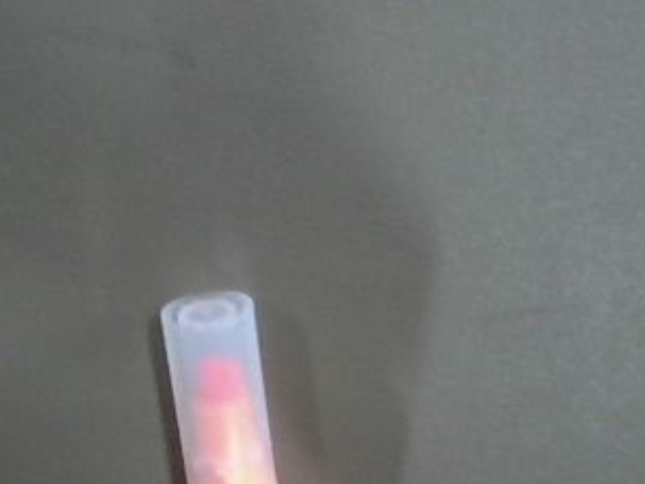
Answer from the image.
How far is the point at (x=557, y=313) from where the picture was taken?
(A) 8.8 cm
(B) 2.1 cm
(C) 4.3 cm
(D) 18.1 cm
D
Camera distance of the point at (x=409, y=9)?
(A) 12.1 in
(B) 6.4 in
B
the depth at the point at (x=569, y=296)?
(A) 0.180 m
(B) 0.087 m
A
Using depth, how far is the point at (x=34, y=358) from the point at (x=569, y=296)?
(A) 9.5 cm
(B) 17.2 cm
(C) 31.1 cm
A
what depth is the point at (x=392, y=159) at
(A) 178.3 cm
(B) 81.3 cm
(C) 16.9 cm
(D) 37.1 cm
C
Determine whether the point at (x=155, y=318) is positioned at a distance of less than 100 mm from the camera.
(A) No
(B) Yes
A
